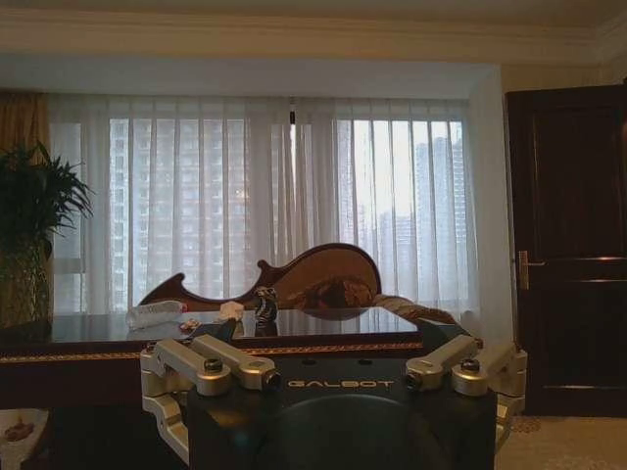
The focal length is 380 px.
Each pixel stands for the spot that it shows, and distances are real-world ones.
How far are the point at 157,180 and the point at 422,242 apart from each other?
2324 millimetres

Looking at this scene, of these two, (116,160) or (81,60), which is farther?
(116,160)

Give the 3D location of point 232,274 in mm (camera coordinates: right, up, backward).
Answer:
(-638, -307, -3197)

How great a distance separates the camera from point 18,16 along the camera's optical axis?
2.26m

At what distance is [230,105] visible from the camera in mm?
3274

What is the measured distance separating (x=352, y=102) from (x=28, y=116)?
2.62 m

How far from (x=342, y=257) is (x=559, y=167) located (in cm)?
145.6

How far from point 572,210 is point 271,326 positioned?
2.16m

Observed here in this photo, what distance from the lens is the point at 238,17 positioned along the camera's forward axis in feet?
7.66

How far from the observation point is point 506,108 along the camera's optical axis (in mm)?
2436

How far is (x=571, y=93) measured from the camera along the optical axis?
234.4 centimetres

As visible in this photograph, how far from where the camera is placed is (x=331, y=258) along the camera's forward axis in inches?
103.15

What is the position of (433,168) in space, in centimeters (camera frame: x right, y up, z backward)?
(110.8, 61.6, -341.9)

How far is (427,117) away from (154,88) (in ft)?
7.57

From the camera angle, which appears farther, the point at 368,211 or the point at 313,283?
the point at 368,211

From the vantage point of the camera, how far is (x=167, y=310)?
3.787ft

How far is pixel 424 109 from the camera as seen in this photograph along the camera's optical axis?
3446 millimetres

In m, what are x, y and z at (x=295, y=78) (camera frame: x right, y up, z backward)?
(-0.100, 1.132, -2.718)

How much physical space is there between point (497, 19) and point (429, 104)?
1.06 m

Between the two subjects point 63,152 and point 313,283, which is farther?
point 63,152

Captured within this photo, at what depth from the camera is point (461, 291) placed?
11.157ft
